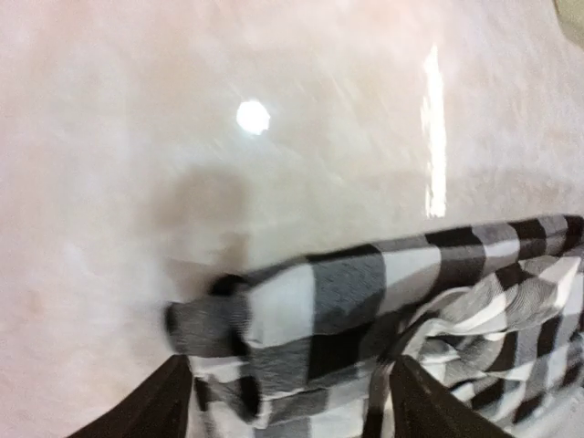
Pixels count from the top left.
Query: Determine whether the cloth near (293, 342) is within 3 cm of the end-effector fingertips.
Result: nope
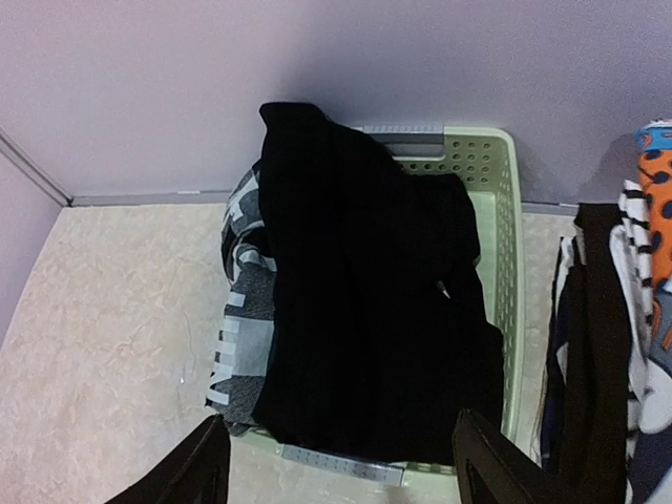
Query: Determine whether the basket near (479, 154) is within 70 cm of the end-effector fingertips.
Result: yep
